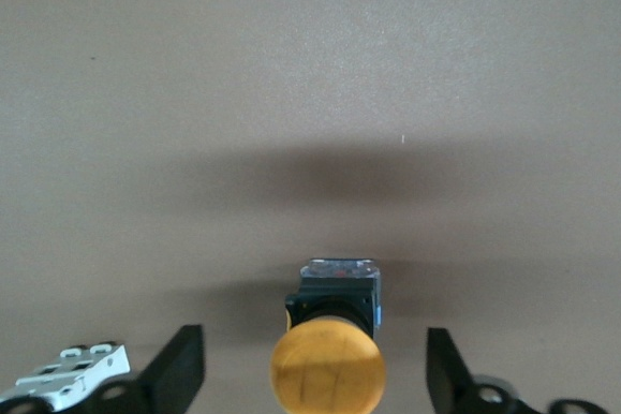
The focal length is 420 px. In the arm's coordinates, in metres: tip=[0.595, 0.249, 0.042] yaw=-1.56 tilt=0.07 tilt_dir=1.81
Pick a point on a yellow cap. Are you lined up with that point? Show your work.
Yellow cap: at (327, 365)
Where the gripper would land: (318, 341)
Offset right in the image ≈ 0.006 m
Offset up in the image ≈ 0.007 m, after correcting for the viewing angle (in raw pixels, the point is below the landing spot)
Image right, in the arm's axes = (cos(yaw), sin(yaw)) = (cos(-1.56), sin(-1.56)) = (0.011, -1.000)
Image up, in the arm's axes = (-sin(yaw), cos(yaw)) = (1.000, 0.011)
Move = offset right × image right + offset up × image up = 0.006 × (0.011, -1.000) + 0.007 × (1.000, 0.011) = (0.007, -0.006) m
New position = tip + move = (0.595, 0.249) + (0.007, -0.006) = (0.602, 0.243) m
Length of the move = √(0.007² + (-0.006)²) = 0.009 m
Lined up (within 0.02 m)? 0.009 < 0.02, so yes
